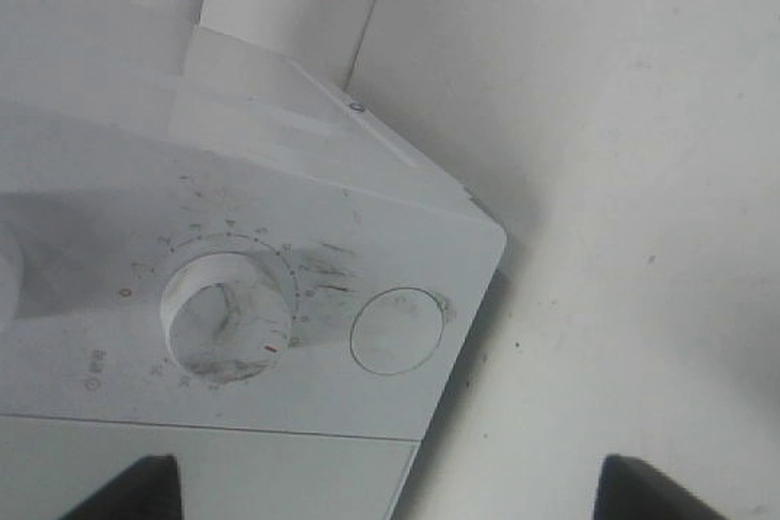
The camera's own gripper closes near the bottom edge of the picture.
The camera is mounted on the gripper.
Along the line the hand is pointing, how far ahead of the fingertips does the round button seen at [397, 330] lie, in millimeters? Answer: 137 mm along the approach axis.
